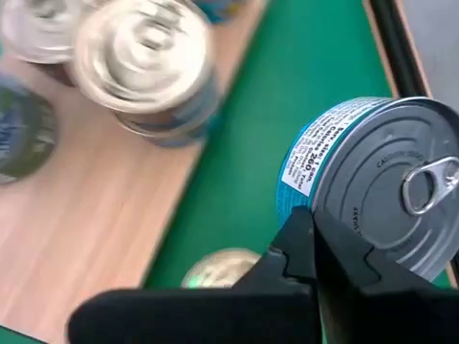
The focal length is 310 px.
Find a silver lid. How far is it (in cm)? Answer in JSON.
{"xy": [144, 43], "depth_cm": 20.3}
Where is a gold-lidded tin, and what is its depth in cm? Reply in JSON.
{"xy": [223, 267], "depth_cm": 25.4}
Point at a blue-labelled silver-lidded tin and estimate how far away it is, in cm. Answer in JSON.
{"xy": [380, 163], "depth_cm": 12.4}
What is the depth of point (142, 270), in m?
0.243
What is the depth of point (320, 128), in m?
0.125
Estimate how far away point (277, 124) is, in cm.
32.8
